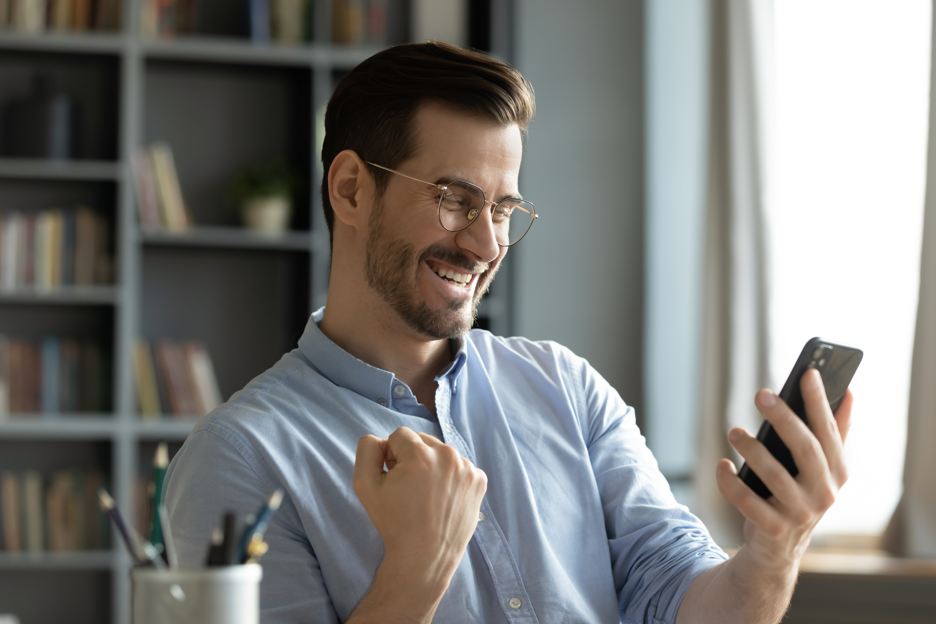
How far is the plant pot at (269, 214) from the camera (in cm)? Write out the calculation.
Endpoints: (242, 213), (290, 213)
Physical size ≈ 18.3 cm
Apparent size = 290 - 242 = 48 px
Focal length ≈ 910 px
Depth = focal length × physical size / apparent size = 910 × 18.3 / 48 = 346.9 cm
